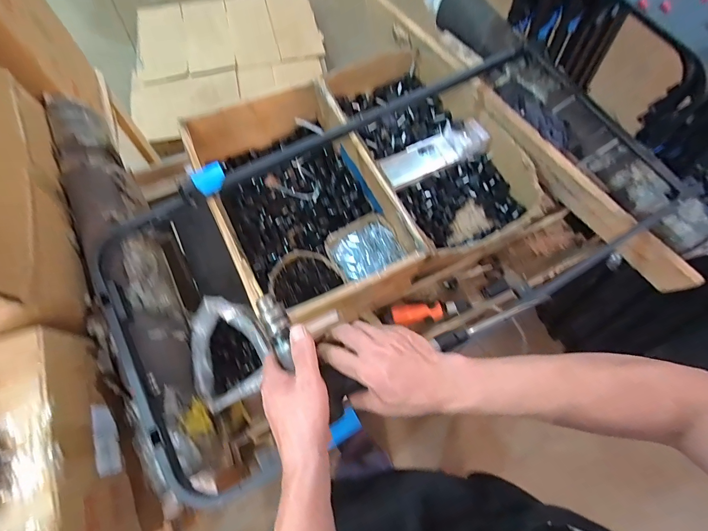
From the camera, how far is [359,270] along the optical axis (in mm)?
769

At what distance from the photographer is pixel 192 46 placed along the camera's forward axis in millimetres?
1982

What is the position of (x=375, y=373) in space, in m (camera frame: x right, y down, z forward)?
(0.023, 0.119, 0.387)

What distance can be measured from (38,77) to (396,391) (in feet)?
3.200

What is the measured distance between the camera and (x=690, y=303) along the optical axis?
96.3cm

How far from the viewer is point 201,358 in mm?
622

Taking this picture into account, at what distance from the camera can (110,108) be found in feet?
3.597

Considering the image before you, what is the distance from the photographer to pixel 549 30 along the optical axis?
1.062 metres

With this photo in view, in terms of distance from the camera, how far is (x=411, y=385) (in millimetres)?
392

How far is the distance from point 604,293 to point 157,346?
1.351 metres

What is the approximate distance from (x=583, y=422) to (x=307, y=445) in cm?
28.5

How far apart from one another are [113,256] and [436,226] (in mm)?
688

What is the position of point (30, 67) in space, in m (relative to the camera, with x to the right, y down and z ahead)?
(-0.679, -0.416, 0.739)

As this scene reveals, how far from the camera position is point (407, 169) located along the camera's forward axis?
2.888ft

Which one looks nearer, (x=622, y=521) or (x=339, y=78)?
(x=622, y=521)

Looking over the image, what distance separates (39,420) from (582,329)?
1627mm

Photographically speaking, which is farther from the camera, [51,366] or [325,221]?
[325,221]

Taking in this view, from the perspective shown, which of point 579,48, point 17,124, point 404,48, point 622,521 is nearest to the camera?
point 17,124

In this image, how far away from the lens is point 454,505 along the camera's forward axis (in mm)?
551

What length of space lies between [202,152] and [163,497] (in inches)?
27.44

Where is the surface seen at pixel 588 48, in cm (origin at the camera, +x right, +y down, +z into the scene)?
(83.0, -76.4, 124.4)

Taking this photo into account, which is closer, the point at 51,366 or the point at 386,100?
the point at 51,366

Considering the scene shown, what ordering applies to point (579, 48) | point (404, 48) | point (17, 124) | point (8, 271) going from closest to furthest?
1. point (8, 271)
2. point (17, 124)
3. point (404, 48)
4. point (579, 48)
